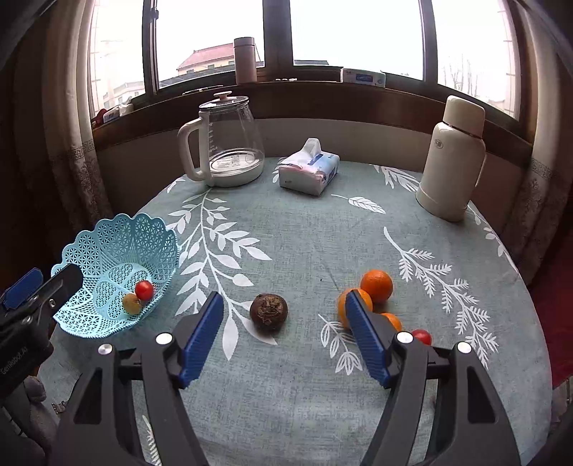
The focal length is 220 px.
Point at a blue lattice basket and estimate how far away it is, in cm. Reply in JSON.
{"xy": [124, 251], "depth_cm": 28.3}
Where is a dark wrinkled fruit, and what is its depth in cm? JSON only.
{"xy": [269, 309], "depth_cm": 21.4}
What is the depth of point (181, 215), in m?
0.372
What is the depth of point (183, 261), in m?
0.294
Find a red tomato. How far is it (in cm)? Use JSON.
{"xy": [144, 288], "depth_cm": 22.9}
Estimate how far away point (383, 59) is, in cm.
52.1
